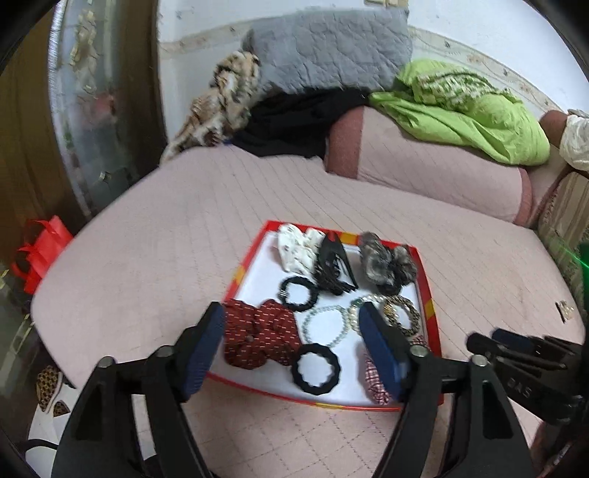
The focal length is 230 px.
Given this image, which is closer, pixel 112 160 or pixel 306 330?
pixel 306 330

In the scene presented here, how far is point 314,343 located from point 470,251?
0.418 m

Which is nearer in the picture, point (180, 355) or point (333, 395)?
point (180, 355)

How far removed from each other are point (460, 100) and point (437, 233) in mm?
452

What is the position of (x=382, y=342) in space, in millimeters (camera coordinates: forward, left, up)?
(79, -36, -38)

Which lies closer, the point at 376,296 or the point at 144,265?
the point at 376,296

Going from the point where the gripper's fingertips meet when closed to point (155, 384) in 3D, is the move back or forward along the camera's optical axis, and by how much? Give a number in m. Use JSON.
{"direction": "back", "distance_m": 0.078}

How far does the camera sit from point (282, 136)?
66.8 centimetres

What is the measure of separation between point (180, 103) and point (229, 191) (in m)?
0.842

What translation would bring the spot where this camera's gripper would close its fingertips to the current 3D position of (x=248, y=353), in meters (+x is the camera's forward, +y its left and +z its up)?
(0.079, 0.045, -0.074)

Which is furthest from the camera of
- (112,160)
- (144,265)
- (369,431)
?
(112,160)

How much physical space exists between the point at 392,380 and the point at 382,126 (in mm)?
683

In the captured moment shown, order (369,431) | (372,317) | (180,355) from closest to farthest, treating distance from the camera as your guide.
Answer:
(180,355)
(372,317)
(369,431)

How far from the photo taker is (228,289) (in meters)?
0.271

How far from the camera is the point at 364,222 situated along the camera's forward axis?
1.456 ft

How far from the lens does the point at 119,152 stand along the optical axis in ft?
2.371

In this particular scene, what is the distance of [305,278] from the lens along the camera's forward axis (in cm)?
31.0

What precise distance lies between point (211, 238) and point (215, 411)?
0.282 metres

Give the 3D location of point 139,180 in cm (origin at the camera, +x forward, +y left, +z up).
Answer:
(88.3, 74.6, 32.1)

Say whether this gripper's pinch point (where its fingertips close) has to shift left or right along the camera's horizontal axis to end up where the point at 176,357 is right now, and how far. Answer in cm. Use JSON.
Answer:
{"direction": "left", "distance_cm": 4.2}

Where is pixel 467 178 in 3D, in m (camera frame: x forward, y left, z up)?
(0.522, -0.539, 0.210)

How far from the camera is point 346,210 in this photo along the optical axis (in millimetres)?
476

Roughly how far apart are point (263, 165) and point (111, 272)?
0.478 m

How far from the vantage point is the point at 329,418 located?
17.9 centimetres

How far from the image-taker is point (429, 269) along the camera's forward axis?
349 mm

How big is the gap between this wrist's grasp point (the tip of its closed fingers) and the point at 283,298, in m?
0.157

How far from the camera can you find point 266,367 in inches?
8.52
